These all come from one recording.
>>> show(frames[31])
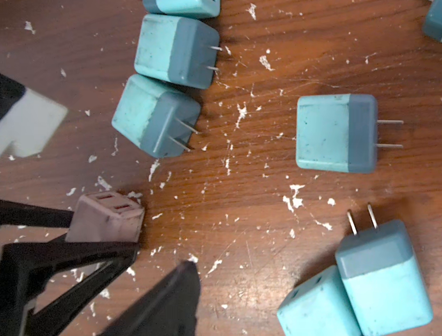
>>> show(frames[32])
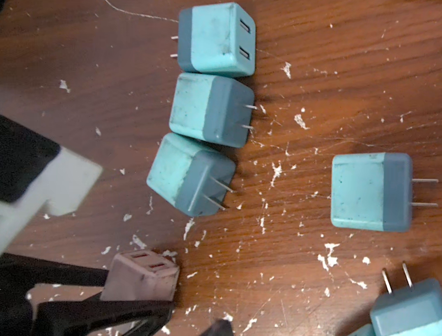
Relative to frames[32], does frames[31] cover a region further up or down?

down

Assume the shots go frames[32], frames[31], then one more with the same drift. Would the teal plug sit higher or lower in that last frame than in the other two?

higher

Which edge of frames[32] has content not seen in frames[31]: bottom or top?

top

